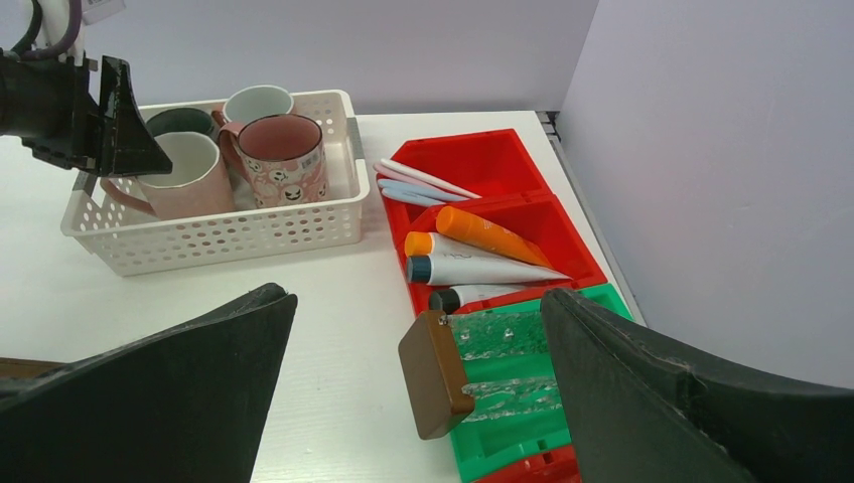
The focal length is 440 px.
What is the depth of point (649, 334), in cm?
9.7
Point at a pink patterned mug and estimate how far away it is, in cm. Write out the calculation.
Position in the image: (277, 143)
Edge pixels: (268, 115), (279, 205)
Size in pixels = √((279 - 268)² + (205 - 115)²) = 91 px
Real size ≈ 10.0 cm
Distance from the camera = focal length · real size / size in pixels = 440 · 10.0 / 91 = 48.4 cm
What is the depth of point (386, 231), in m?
0.533
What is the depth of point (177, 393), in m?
0.079
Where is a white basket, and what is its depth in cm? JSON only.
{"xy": [140, 244], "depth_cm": 42.7}
